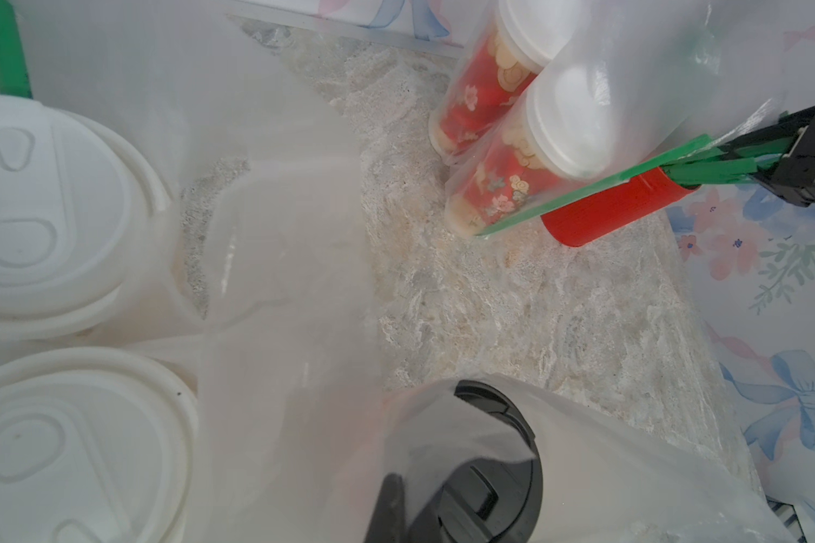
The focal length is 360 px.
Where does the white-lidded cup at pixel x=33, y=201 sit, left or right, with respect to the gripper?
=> Left.
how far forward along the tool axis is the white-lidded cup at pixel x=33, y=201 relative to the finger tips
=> ~7.0 centimetres.
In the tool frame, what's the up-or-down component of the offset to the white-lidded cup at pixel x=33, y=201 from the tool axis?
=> 5.3 centimetres up.
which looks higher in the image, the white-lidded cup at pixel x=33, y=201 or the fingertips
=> The white-lidded cup at pixel x=33, y=201.
